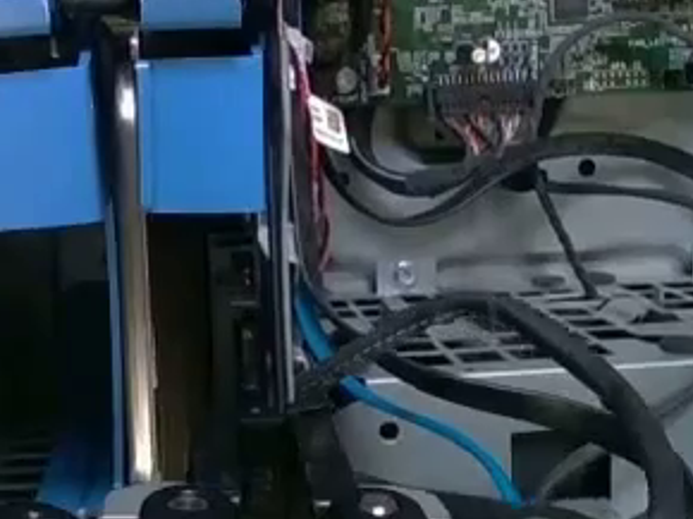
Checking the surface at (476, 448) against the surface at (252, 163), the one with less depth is the surface at (252, 163).
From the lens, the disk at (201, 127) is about one hundred fifty-five millimetres away.
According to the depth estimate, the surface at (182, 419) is one hundred sixty-nine millimetres from the camera.
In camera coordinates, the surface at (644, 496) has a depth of two hundred forty millimetres.
